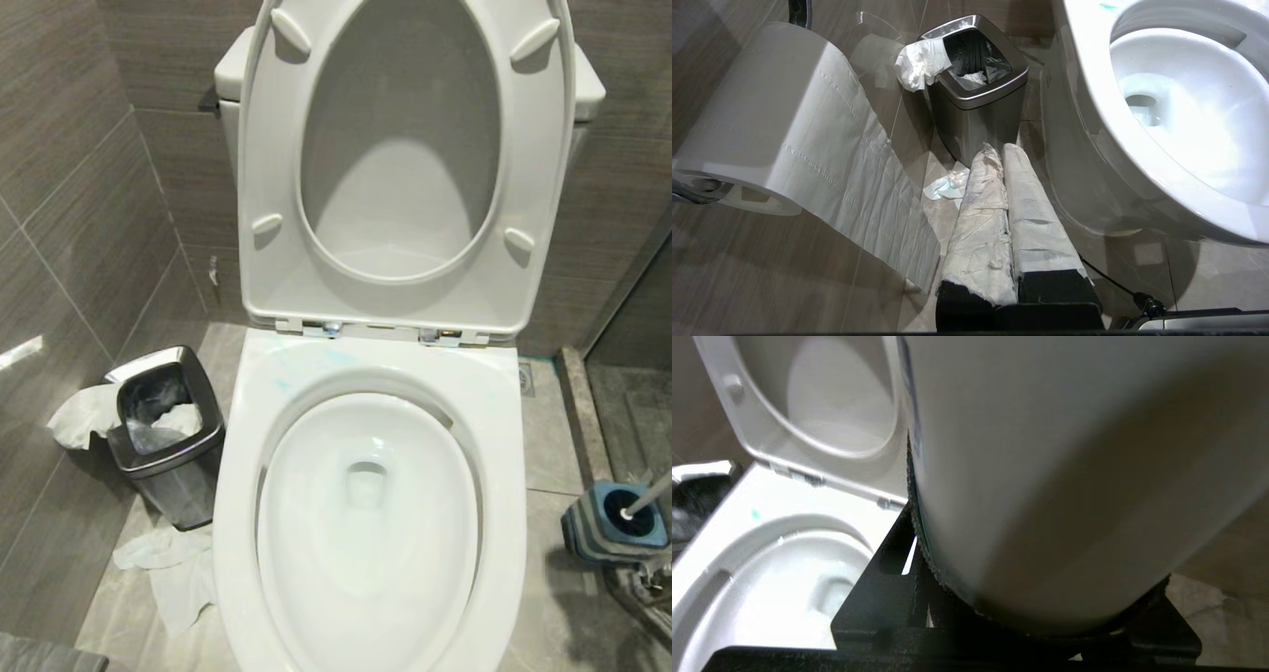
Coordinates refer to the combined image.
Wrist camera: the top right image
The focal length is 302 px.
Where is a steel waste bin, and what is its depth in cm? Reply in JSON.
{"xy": [977, 92], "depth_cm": 58.2}
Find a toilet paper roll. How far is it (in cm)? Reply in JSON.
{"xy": [764, 121], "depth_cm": 15.9}
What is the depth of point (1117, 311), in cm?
67.5
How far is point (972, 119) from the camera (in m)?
0.632
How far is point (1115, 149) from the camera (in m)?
0.383
